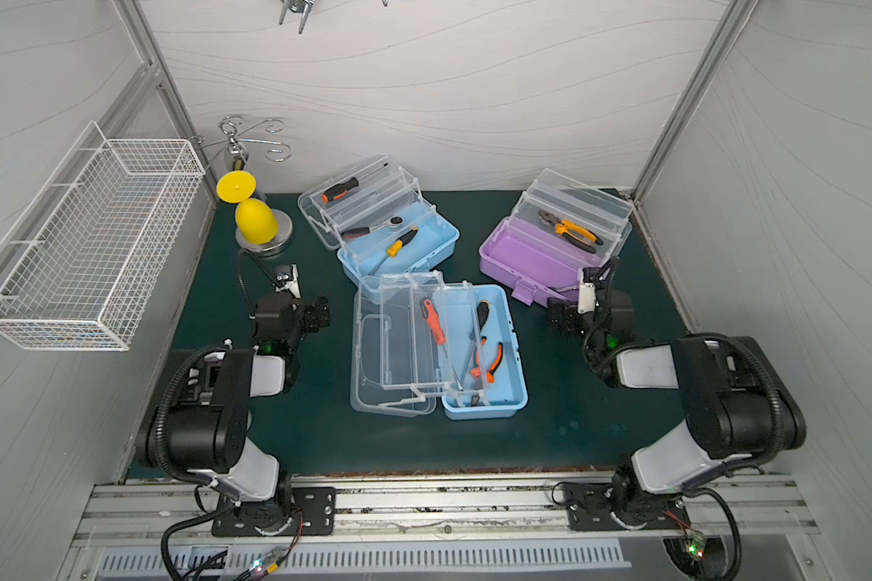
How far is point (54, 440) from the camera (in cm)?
68.2
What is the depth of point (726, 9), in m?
0.897
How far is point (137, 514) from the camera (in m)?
0.756
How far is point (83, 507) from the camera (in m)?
0.746
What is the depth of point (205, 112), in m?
1.049
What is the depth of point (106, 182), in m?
0.772
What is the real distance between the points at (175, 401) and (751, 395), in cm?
62.1
